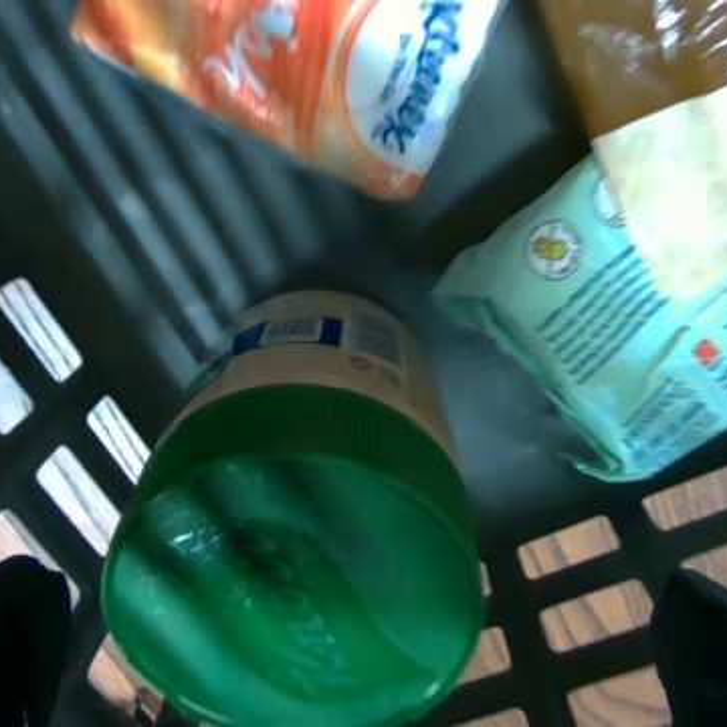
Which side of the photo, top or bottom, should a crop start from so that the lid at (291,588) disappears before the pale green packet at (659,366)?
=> bottom
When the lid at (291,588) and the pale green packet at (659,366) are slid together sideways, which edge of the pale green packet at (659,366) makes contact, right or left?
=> left
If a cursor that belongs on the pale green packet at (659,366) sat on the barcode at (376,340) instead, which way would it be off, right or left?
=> left
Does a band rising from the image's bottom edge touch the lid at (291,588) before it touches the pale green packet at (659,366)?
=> yes
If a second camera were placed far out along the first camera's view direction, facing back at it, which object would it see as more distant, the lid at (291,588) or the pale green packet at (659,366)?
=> the lid
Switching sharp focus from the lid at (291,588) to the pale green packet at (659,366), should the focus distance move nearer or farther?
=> farther
